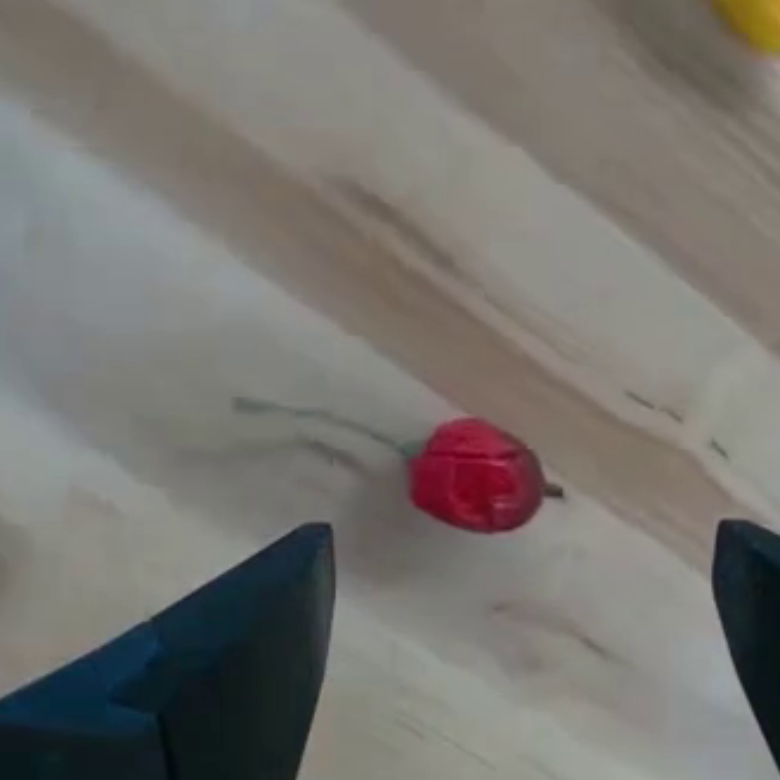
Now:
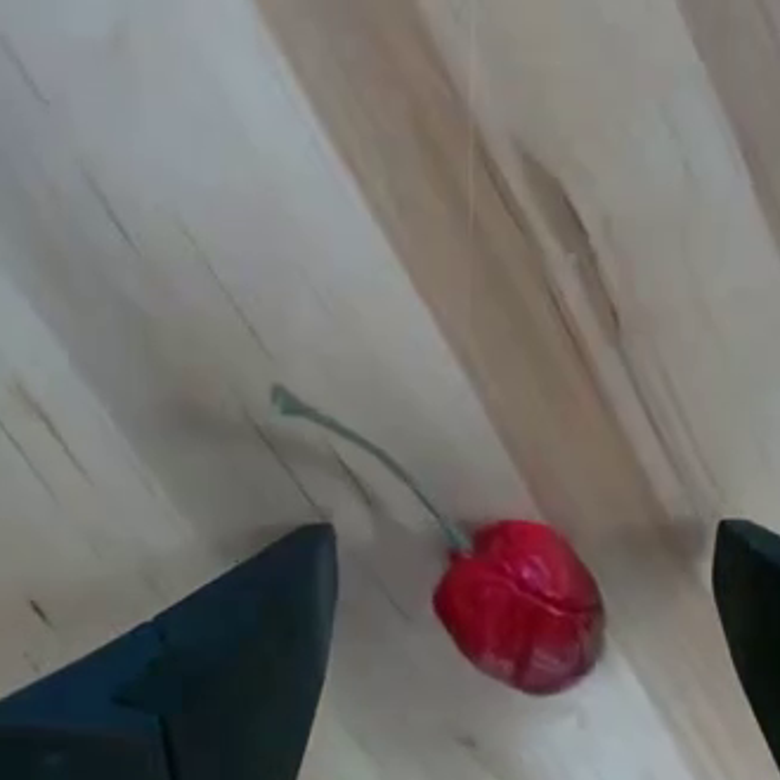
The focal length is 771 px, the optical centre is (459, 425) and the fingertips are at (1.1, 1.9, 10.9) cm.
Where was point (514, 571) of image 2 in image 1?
[452, 449]
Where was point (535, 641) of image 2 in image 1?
[488, 490]
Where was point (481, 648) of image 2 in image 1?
[453, 512]
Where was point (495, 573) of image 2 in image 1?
[439, 456]
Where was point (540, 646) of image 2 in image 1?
[493, 492]
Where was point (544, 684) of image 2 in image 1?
[511, 519]
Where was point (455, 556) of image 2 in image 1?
[410, 462]
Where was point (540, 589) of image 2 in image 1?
[473, 452]
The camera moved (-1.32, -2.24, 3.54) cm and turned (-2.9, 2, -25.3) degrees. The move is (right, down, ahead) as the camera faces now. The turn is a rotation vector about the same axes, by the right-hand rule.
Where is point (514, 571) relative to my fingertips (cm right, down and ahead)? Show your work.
In image 1: (452, 449)
Lens distortion: small
Without the rotation = (452, 449) rotated by (2.9, -2, 25.3) degrees = (425, 400)
Disparity in y = 400 - 571 = -171 px
Pixels from centre = 400 - 425 = -25 px
Depth = (focal length * move down - pixels from centre * move ahead) / disparity = (771 * (-2.24) - (-25) * 3.54) / (-171) = (-1727.04 - (-88.5)) / (-171) = -1638.54 / (-171) = 9.6 cm
Right of the camera = (x - centre x) * depth / focal length = (514 - 459) * 9.6 / 771 = 0.7 cm
Down from the camera = (y - centre y) * depth / focal length = (571 - 425) * 9.6 / 771 = 1.8 cm
From the fingertips = (right, down, depth) - fingertips = (0.7, 1.8, 9.6) - (1.1, 1.9, 10.9) = (-0.4, -0.1, -1.3) cm
Is that point where the fingertips would close? yes
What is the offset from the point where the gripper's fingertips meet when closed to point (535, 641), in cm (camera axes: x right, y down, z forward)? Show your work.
In image 1: (488, 490)
Lens distortion: small
Without the rotation = (488, 490) rotated by (2.9, -2, 25.3) degrees = (440, 452)
Disparity in y = 452 - 641 = -189 px
Pixels from centre = 452 - 425 = 27 px
Depth = (focal length * move down - pixels from centre * move ahead) / disparity = (771 * (-2.24) - 27 * 3.54) / (-189) = (-1727.04 - 95.58) / (-189) = -1822.62 / (-189) = 9.6 cm
Right of the camera = (x - centre x) * depth / focal length = (535 - 459) * 9.6 / 771 = 0.9 cm
Down from the camera = (y - centre y) * depth / focal length = (641 - 425) * 9.6 / 771 = 2.7 cm
From the fingertips = (right, down, depth) - fingertips = (0.9, 2.7, 9.6) - (1.1, 1.9, 10.9) = (-0.2, 0.8, -1.3) cm
Is that point where the fingertips would close? yes
